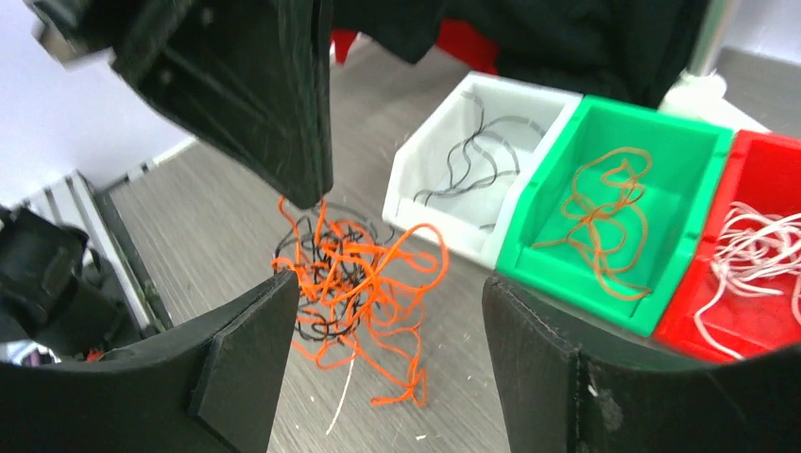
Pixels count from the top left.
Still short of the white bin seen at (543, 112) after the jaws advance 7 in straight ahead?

yes

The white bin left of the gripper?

no

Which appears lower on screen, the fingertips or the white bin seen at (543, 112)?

the fingertips

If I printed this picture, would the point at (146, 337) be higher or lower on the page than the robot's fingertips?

lower

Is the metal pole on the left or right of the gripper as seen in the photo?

right

